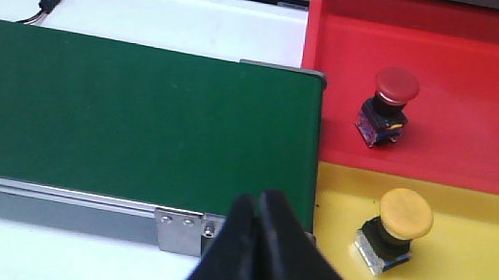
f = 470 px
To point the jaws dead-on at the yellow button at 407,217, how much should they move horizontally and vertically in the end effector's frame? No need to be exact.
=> 10cm to the right; 12cm down.
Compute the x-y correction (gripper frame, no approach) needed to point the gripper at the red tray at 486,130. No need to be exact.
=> 23cm to the right; 13cm down.
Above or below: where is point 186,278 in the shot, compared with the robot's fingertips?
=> Below.
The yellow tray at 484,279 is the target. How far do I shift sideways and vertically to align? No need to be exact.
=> 18cm to the right; 20cm down.
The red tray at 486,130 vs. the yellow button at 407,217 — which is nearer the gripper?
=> The yellow button.
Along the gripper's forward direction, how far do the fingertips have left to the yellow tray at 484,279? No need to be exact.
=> 22cm.
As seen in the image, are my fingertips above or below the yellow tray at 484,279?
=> Above.
